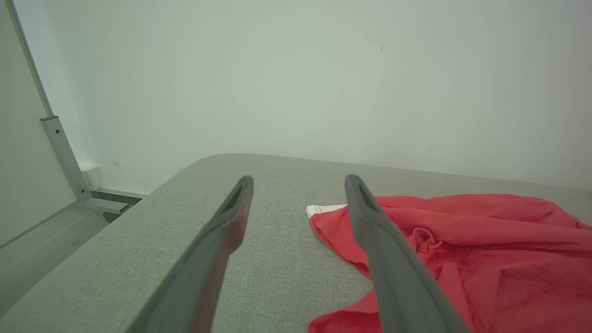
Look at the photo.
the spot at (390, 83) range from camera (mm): 569
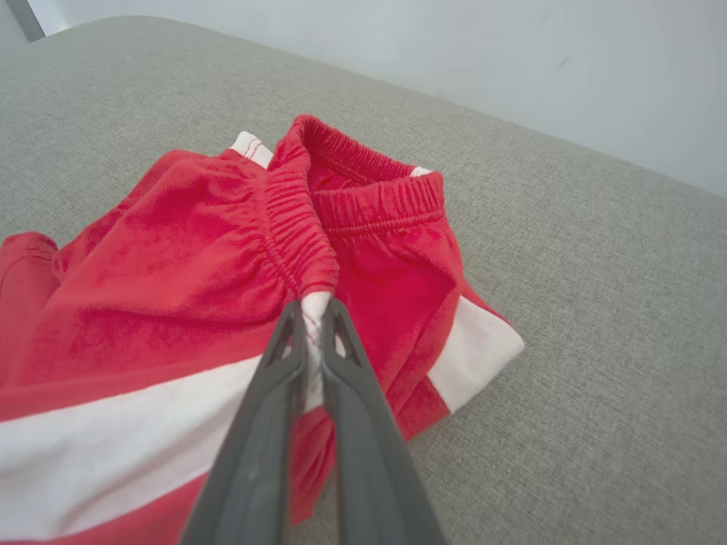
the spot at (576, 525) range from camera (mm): 120
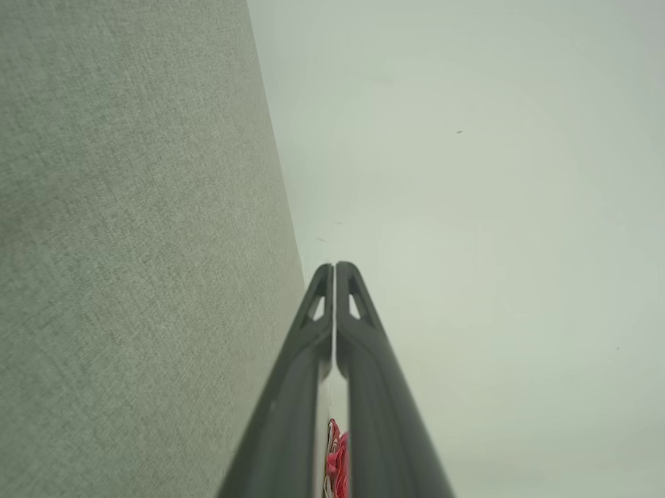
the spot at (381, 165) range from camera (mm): 508
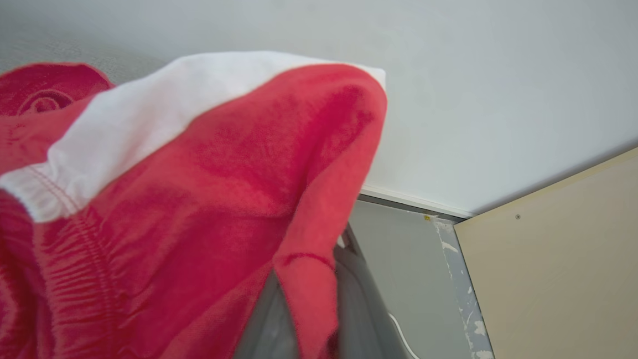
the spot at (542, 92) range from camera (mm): 440
